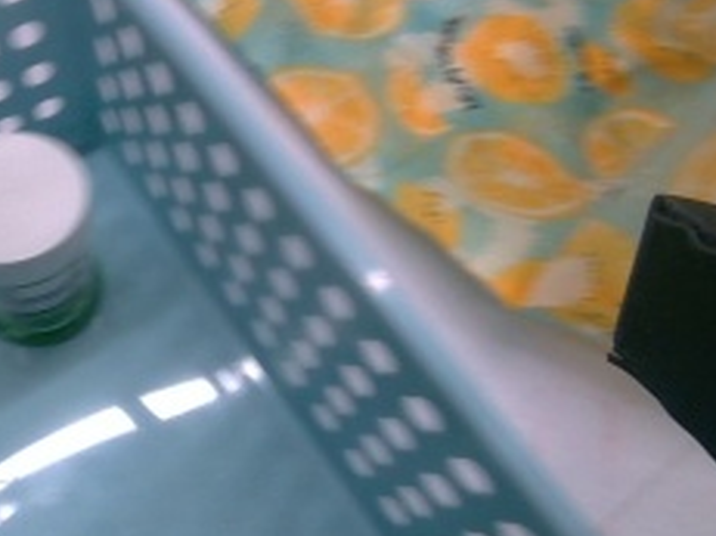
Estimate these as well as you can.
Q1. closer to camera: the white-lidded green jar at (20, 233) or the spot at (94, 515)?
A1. white-lidded green jar at (20, 233)

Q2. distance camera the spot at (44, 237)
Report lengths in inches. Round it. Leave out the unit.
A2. 6

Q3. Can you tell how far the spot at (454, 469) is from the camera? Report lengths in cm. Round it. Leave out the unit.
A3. 14

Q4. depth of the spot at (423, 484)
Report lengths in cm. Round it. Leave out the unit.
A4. 16

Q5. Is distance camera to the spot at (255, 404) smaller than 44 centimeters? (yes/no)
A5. yes

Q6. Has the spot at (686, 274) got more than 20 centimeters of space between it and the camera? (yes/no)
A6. no

